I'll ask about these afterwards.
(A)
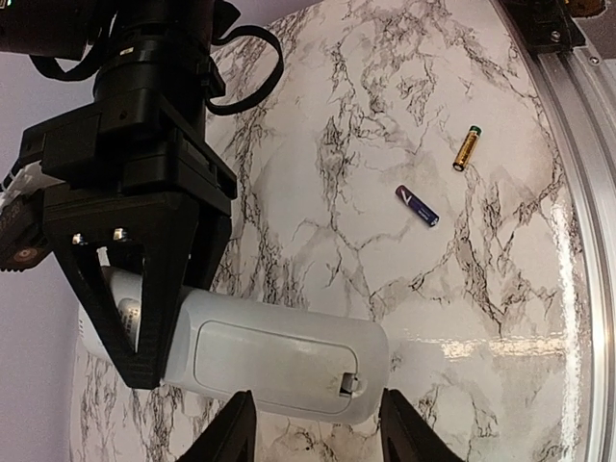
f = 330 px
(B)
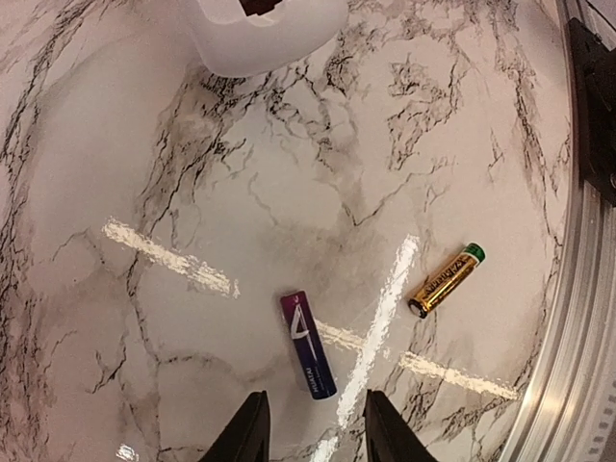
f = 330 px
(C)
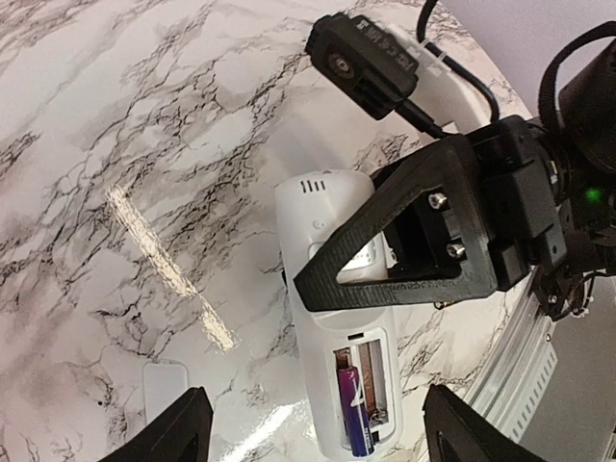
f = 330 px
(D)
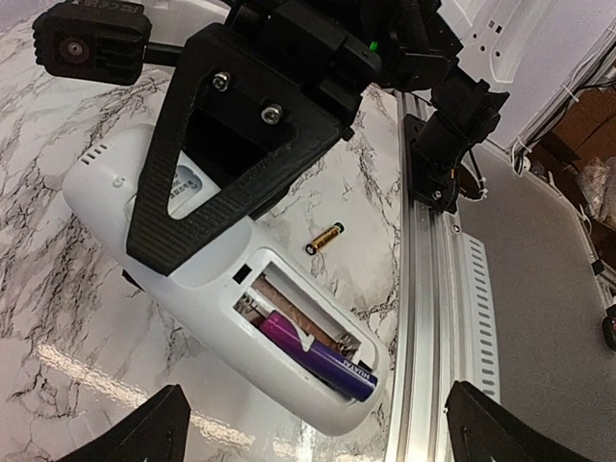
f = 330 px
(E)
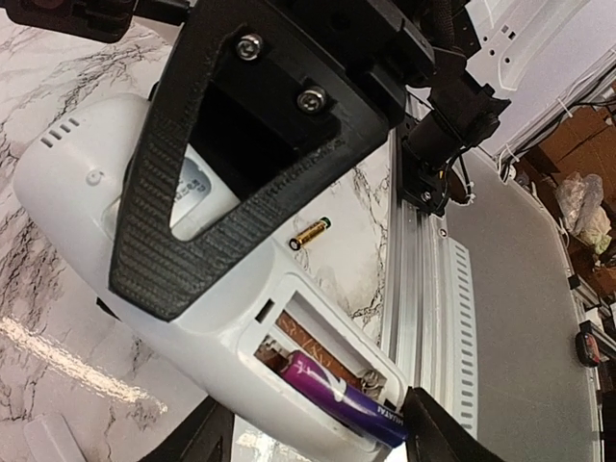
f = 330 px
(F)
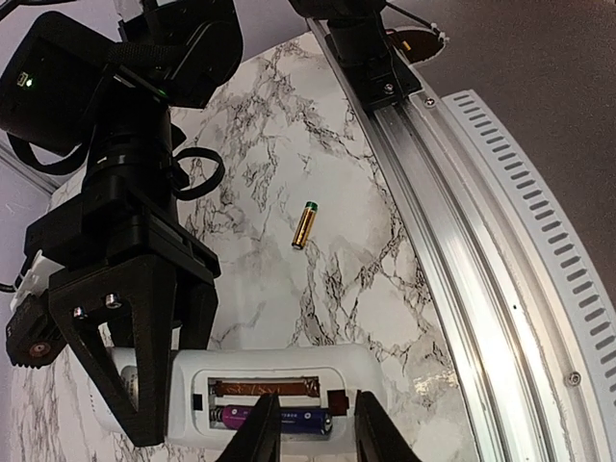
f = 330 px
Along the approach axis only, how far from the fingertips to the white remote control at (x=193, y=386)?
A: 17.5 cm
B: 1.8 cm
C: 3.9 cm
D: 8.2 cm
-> B: 1.8 cm
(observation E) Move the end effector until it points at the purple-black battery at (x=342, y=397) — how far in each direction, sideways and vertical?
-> right: 0.6 cm, up: 1.6 cm
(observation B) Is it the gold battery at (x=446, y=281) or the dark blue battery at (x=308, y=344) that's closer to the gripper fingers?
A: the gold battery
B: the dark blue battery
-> B: the dark blue battery
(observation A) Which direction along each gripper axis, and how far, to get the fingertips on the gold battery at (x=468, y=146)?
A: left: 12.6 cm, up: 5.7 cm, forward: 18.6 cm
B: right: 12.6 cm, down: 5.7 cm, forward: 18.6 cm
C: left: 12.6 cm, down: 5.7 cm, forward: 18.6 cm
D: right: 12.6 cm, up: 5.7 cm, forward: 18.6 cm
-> D: right: 12.6 cm, up: 5.7 cm, forward: 18.6 cm
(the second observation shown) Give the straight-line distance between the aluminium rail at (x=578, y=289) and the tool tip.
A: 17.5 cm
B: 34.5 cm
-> A: 17.5 cm
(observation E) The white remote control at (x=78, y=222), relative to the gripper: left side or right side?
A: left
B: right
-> A: left
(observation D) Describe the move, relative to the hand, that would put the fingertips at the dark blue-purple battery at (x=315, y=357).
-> left: 0.1 cm, up: 1.1 cm, forward: 1.2 cm
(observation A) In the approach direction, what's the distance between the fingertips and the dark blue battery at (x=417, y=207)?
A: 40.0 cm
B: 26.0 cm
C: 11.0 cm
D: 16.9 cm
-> D: 16.9 cm
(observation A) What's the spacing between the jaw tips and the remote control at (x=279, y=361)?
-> 2.5 cm
